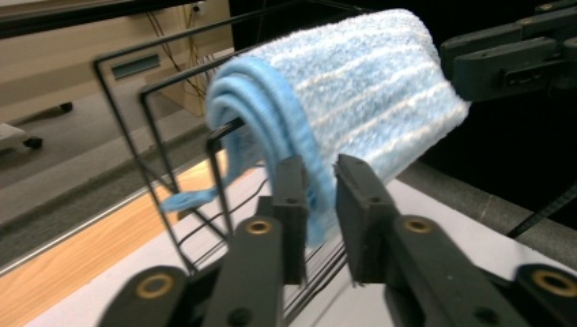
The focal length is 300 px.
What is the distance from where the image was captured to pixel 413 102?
0.15 metres

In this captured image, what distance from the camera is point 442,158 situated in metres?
1.28

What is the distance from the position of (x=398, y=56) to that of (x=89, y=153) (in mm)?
1609

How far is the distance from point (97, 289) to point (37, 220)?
1102 mm

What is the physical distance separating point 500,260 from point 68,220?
1356mm

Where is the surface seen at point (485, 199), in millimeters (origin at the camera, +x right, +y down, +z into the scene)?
(838, 153, 1253)

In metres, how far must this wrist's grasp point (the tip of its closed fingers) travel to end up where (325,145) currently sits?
0.03

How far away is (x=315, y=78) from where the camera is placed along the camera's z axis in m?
0.14

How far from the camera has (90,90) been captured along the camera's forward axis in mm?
1193

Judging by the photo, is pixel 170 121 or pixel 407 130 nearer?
pixel 407 130

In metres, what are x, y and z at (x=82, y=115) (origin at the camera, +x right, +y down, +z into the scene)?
(-1.150, -0.271, 1.631)

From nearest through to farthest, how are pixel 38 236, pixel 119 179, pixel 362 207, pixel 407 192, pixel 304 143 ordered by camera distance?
pixel 362 207 < pixel 304 143 < pixel 407 192 < pixel 38 236 < pixel 119 179

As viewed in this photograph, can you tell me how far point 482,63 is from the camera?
0.450ft

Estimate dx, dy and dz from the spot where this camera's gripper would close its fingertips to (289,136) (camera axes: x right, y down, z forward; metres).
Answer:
(-0.009, -0.019, 0.013)

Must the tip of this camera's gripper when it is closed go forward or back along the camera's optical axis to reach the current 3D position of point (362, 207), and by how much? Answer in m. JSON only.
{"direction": "back", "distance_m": 0.040}

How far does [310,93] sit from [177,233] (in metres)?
0.32

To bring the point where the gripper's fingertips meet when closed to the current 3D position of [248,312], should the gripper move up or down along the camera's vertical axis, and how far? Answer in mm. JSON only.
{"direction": "down", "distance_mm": 18}

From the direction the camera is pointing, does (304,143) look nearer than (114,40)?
Yes

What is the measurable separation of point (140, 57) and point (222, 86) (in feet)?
4.50

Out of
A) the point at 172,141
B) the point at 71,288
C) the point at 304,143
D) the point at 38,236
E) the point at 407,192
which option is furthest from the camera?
the point at 172,141

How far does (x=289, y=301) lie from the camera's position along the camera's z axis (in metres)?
0.32

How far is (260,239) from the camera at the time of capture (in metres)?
0.07

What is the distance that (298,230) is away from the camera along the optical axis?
77 millimetres

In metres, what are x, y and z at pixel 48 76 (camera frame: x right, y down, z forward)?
(-0.878, -0.317, 1.069)

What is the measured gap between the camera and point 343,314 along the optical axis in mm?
317

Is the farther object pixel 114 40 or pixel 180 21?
pixel 180 21

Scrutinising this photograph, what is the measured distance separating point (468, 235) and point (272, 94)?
0.39 meters
